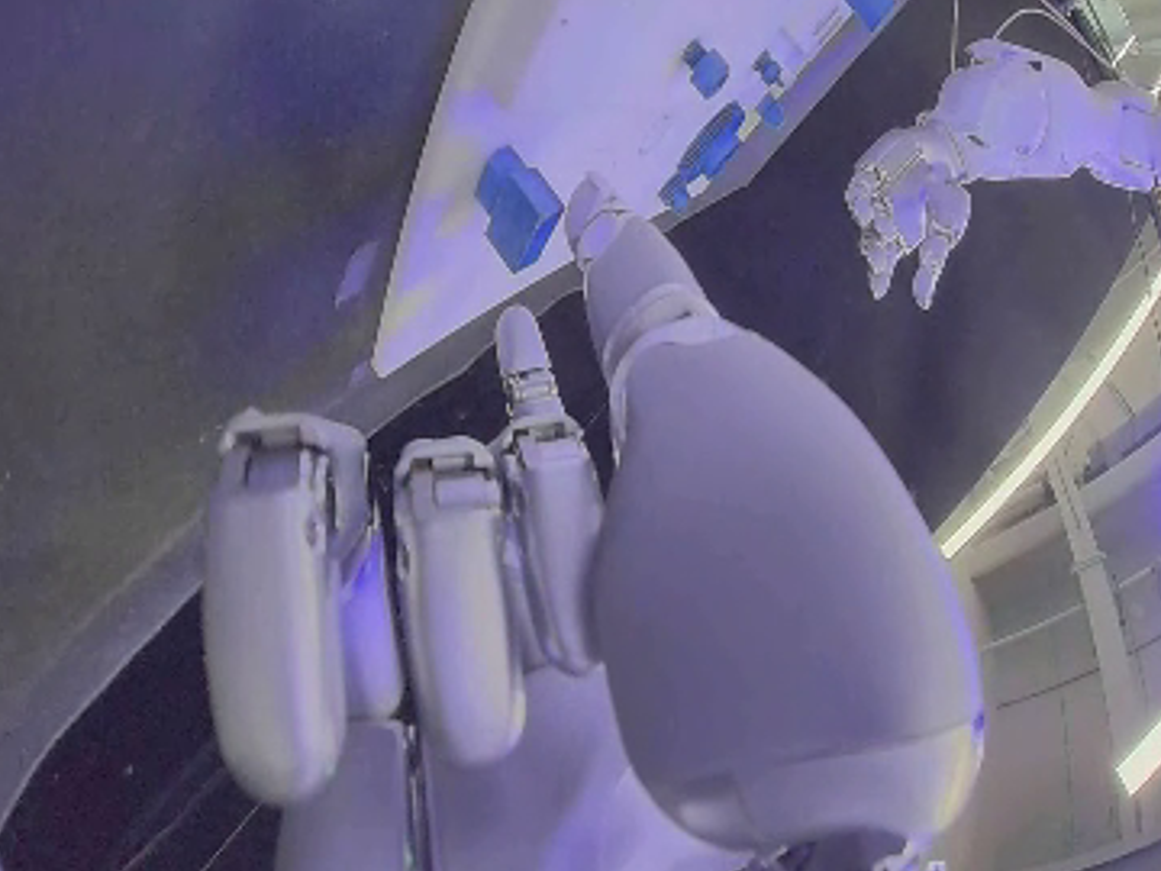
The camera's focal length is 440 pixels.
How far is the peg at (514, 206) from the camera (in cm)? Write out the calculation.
Actual span ~ 2.0 cm
Edges: (488, 227), (547, 182)
Span in the image = sqrt((547 - 488)**2 + (227 - 182)**2) = 74 px
Distance from the camera = focal length * actual span / span in the image = 440 * 2.0 / 74 = 11.9 cm
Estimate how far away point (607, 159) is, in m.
0.184
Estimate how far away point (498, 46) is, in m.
0.080
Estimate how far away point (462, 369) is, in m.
0.262
